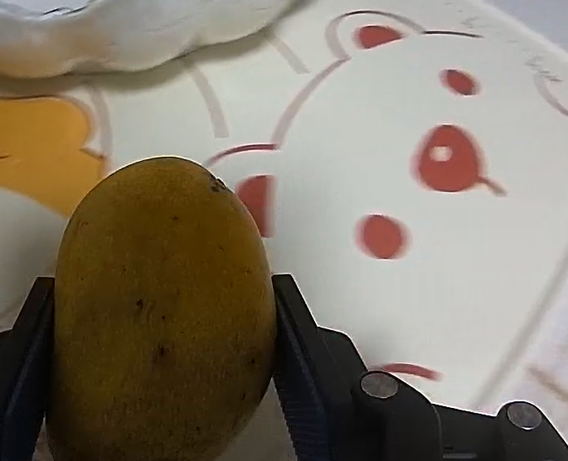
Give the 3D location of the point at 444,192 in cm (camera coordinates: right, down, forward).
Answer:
(6.8, -1.4, 20.8)

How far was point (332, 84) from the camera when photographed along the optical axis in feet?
0.78

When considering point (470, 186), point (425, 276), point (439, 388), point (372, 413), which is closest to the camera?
point (372, 413)

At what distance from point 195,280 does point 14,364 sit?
37 millimetres

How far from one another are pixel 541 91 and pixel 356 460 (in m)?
0.25

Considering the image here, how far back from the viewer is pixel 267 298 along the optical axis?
10.6 centimetres

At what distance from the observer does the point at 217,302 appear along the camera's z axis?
0.10m

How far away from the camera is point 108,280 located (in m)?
0.09

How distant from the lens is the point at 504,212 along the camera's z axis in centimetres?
20.6

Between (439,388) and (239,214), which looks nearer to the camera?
(239,214)

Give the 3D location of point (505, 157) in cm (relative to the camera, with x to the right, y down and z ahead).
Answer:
(10.6, -3.0, 22.4)

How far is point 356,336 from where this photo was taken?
0.17 meters

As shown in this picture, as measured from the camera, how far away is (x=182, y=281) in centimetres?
9.5

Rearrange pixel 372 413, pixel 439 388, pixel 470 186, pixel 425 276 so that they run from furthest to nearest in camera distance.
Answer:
pixel 470 186 > pixel 425 276 > pixel 439 388 > pixel 372 413

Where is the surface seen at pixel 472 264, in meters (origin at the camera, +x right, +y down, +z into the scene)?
(0.074, 0.015, 0.190)

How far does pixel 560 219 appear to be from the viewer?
207 mm

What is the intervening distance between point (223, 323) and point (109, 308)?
22 millimetres

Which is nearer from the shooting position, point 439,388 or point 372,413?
point 372,413

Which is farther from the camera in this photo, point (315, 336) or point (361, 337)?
point (361, 337)

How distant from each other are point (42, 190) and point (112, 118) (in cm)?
4.8

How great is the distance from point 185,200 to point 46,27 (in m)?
0.10

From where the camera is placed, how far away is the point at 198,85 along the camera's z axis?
0.23m

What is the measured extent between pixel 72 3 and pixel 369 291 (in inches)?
8.69
